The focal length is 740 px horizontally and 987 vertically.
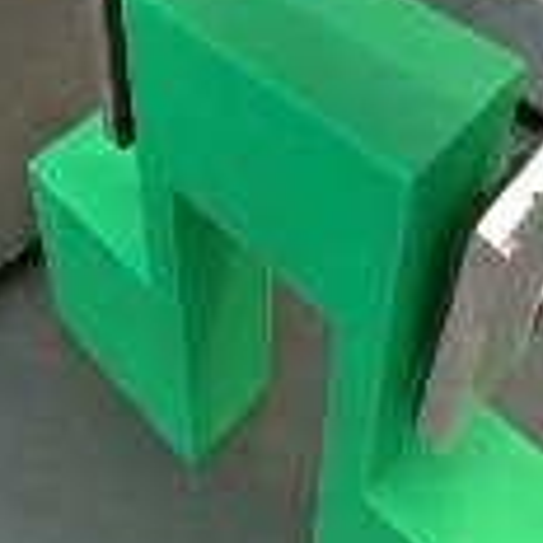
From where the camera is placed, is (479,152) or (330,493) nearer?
(479,152)

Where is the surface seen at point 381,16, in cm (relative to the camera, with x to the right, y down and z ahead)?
(1.9, -3.3, 13.5)

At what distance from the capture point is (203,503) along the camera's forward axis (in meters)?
0.186

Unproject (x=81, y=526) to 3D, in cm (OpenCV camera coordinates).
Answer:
(-4.8, 4.9, 18.1)

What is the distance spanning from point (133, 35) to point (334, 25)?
0.038 m

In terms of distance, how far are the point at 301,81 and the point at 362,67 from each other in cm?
1.3

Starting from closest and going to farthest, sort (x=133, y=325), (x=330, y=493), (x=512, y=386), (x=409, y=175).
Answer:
1. (x=409, y=175)
2. (x=330, y=493)
3. (x=133, y=325)
4. (x=512, y=386)

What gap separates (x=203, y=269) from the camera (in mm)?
161

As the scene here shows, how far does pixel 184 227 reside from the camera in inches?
5.94

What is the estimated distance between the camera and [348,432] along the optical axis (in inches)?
5.18

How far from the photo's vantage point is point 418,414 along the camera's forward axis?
0.429ft

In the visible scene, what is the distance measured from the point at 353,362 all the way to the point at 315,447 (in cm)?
7.8

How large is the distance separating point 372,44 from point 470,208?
0.027 metres

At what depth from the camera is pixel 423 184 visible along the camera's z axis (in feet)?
0.339

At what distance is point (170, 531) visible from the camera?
0.595 ft

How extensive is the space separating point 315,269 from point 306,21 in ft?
0.119

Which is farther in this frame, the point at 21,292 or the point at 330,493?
the point at 21,292

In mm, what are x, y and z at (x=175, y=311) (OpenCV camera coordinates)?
(-21, 7, 162)

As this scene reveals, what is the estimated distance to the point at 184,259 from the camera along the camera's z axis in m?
0.155

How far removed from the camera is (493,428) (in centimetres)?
14.6

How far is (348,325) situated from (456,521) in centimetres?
3.8

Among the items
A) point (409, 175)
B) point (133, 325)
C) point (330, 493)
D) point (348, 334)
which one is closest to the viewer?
point (409, 175)

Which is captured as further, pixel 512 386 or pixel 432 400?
pixel 512 386
